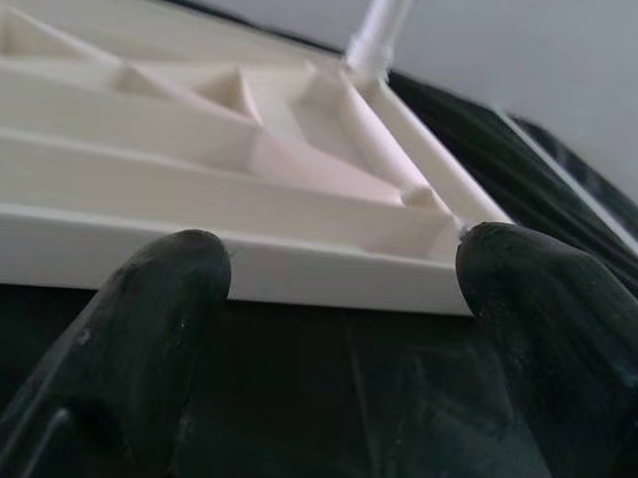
Query: does the spot at pixel (549, 275) sit further than 50 mm away from the lens
Format: JSON
Result: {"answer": true}
Query: Is the spot at pixel (388, 382) farther from the camera than the spot at pixel (636, 260), or is it the other way around? Format: JSON
Result: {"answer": "spot at pixel (636, 260)"}
Query: At what distance from the camera does the spot at pixel (311, 473) appear (millimetres)? Format: JSON
Result: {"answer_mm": 179}
Query: which is deeper the spot at pixel (593, 404) or the spot at pixel (481, 256)
Format: JSON
Result: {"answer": "spot at pixel (481, 256)"}
Query: How far back from the lens is the spot at pixel (555, 293) (millimetres)? Format: JSON
Result: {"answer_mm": 70}
Query: Kindly provide the distance between the spot at pixel (555, 293) and the spot at pixel (481, 256). [millimetres] Format: JSON
Result: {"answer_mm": 20}
Query: If you measured straight from the spot at pixel (636, 260) to the spot at pixel (549, 275) with a ruler, what would you get (millimetres)? Format: JSON
Result: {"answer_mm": 530}
